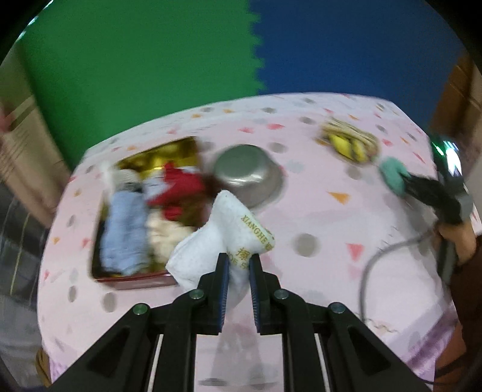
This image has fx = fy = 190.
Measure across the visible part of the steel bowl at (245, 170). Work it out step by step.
Physical size ~ 10.4 cm
Edges: (225, 150), (271, 199)
Size in the image = sqrt((271 - 225)**2 + (199 - 150)**2) = 67 px
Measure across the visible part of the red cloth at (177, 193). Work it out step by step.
Physical size ~ 6.3 cm
Edges: (166, 218), (187, 172)
Size in the image = sqrt((187 - 166)**2 + (218 - 172)**2) = 51 px
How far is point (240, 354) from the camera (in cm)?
15.6
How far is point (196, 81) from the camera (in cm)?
42.9
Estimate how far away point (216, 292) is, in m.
0.077
